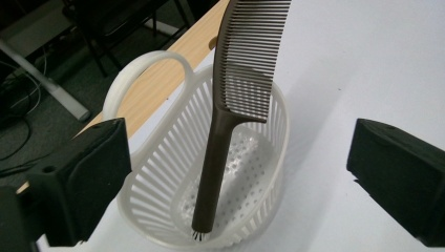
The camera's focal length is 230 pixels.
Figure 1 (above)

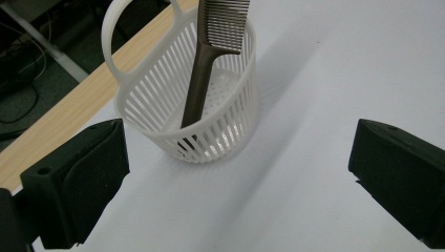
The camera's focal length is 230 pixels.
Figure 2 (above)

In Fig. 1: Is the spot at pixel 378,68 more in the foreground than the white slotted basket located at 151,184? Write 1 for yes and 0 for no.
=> 0
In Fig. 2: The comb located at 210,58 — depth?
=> 20.3 centimeters
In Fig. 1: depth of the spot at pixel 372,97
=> 25.5 centimeters
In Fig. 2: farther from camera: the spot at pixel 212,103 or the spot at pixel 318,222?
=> the spot at pixel 212,103
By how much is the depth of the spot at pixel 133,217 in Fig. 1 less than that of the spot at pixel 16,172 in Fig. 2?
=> 15.8 centimeters
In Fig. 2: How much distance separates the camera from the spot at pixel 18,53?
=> 148.2 centimeters
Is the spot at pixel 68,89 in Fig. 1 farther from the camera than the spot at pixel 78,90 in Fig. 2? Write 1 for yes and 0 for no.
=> 1
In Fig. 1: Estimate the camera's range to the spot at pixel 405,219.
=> 6.9 centimeters
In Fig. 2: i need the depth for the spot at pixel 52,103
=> 125.2 centimeters
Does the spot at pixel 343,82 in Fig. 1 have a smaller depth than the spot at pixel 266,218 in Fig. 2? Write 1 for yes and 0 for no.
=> 0
